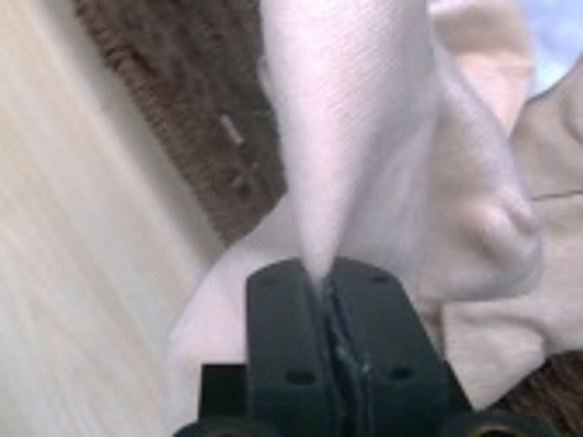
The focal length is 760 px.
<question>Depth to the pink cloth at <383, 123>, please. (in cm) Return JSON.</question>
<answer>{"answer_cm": 12.8}</answer>
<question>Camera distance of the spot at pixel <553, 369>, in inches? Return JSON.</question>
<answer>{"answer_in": 12.5}</answer>
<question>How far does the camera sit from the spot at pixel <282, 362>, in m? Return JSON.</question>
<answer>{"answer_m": 0.085}</answer>
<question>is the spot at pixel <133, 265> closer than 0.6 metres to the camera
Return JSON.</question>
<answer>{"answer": true}</answer>
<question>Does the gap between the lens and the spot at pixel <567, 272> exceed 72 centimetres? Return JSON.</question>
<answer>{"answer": false}</answer>
